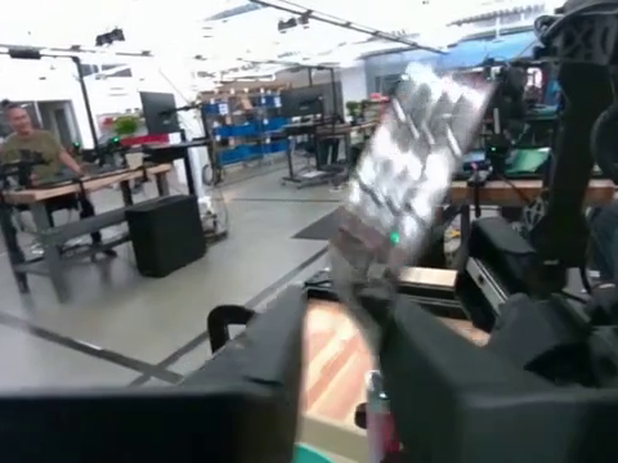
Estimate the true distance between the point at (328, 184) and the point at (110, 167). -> about 9.6 ft
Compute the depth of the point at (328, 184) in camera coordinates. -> about 18.8 ft
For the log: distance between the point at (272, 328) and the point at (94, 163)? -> about 13.0 ft
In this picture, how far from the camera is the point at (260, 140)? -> about 19.0 ft
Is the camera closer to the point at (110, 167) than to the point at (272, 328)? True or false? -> false
